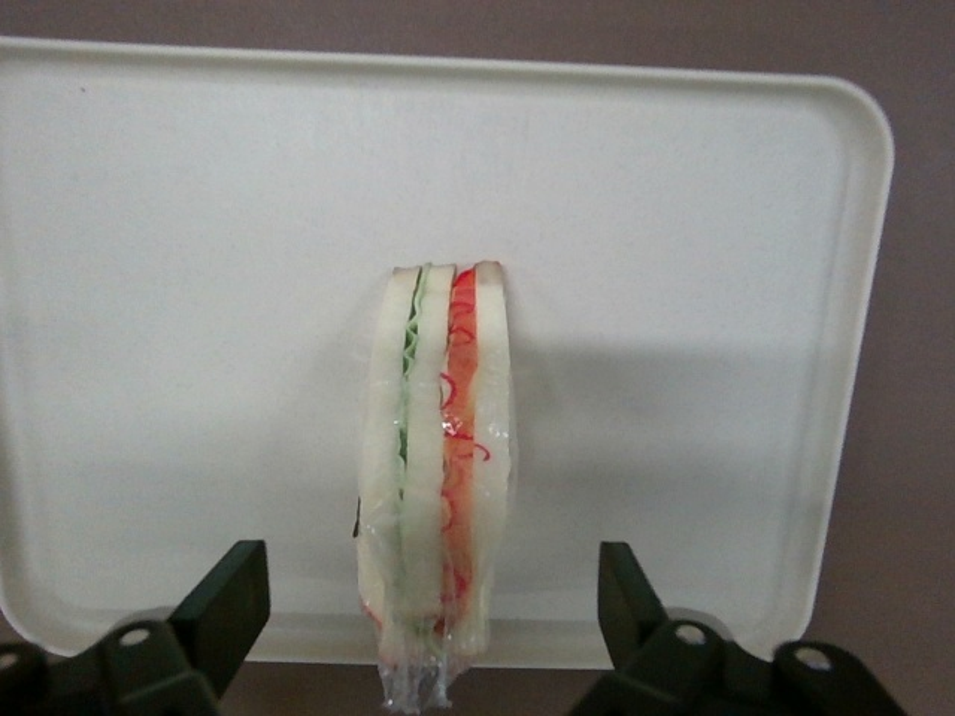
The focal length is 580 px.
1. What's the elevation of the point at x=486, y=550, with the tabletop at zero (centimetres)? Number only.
7.0
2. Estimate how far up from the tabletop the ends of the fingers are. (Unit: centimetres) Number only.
9.6
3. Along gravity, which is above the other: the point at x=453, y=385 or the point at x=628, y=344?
point at x=453, y=385
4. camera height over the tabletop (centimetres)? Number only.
24.5
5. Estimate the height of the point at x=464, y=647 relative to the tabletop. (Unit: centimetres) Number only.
7.1
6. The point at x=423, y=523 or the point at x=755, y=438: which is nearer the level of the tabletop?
point at x=755, y=438
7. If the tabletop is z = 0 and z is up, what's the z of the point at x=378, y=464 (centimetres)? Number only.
6.6
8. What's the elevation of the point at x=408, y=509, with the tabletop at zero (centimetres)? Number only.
7.2
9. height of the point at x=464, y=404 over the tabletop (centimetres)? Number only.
5.9
